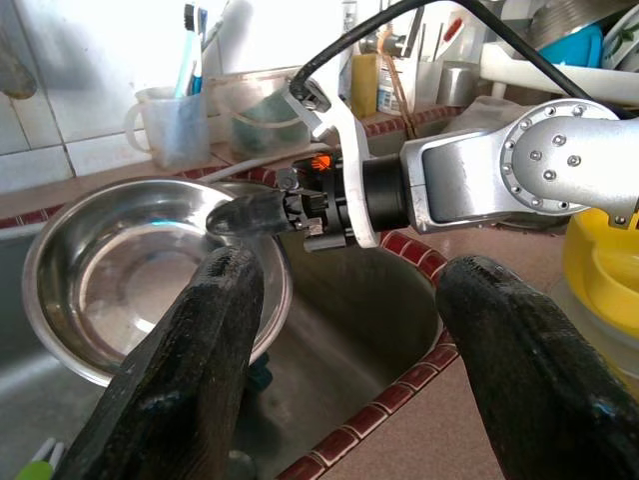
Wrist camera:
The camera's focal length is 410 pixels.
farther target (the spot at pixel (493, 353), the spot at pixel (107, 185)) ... the spot at pixel (107, 185)
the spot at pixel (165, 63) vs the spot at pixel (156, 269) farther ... the spot at pixel (165, 63)
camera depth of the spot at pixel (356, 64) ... 594 mm
